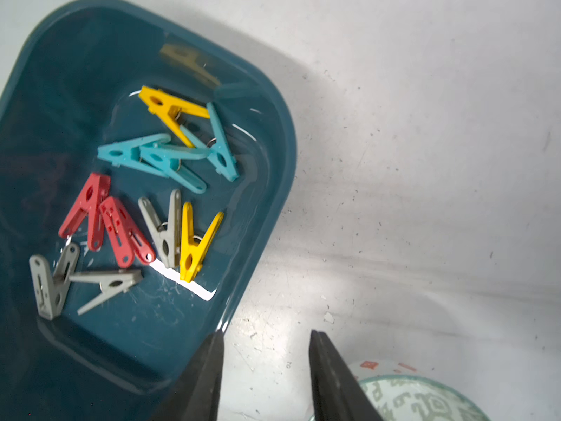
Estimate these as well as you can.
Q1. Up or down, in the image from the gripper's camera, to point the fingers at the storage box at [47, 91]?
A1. Up

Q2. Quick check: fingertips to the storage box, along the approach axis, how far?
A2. 9.5 cm

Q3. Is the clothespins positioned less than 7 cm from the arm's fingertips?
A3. No

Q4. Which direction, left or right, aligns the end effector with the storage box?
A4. Left

